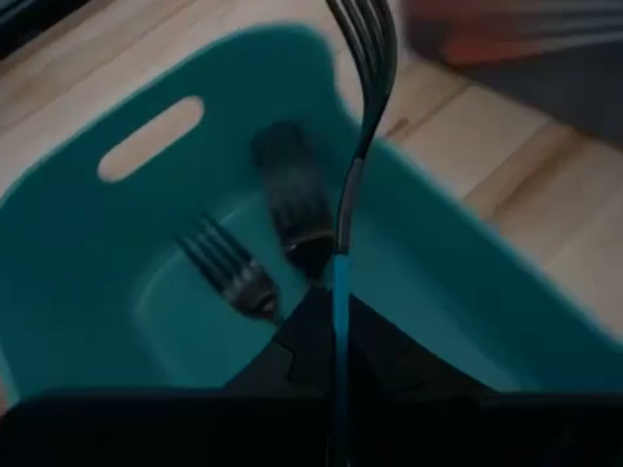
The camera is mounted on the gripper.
What distance is the grey tray at (x=579, y=78) from the camera at?
(A) 224 mm
(B) 917 mm
(C) 453 mm
A
So how far is the surface at (x=109, y=374) from the grey tray at (x=579, y=78)?
(A) 500 mm
(B) 948 mm
(C) 1798 mm
(D) 263 mm
D
How far away from the viewer does the surface at (x=436, y=161) sit?
(A) 212 mm
(B) 1155 mm
(C) 373 mm
(D) 657 mm
A
Guess how far the surface at (x=109, y=374) is from the lens.
(A) 228 mm
(B) 154 mm
B
is the camera less than 78 mm away from the surface at (x=251, y=270)
(A) Yes
(B) No
B
